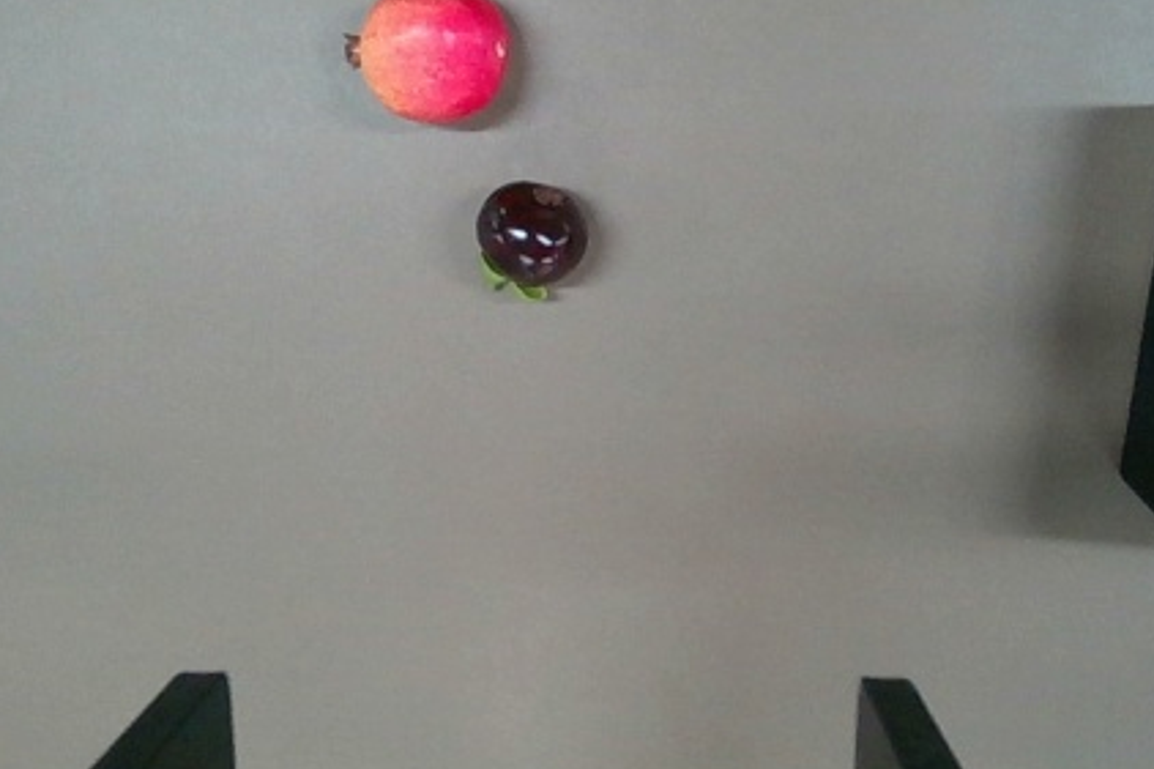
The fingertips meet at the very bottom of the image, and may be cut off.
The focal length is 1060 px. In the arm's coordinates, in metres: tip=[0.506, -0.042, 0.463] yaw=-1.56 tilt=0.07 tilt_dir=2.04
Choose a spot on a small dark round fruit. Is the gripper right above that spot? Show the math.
Small dark round fruit: pixel (531, 231)
Where the gripper would land: (646, 340)
Offset right in the image ≈ -0.058 m
Offset up in the image ≈ 0.067 m
Image right, in the arm's axes = (cos(yaw), sin(yaw)) = (cos(-1.56), sin(-1.56)) = (0.011, -1.000)
Image up, in the arm's axes = (-sin(yaw), cos(yaw)) = (1.000, 0.011)
Move = offset right · image right + offset up · image up = -0.058 · (0.011, -1.000) + 0.067 · (1.000, 0.011) = (0.066, 0.059) m
Target = tip + move = (0.506, -0.042) + (0.066, 0.059) = (0.572, 0.017) m
Distance to move = √(0.066² + 0.059²) = 0.089 m
Lined up (within 0.02 m)? 0.089 ≥ 0.02, so no
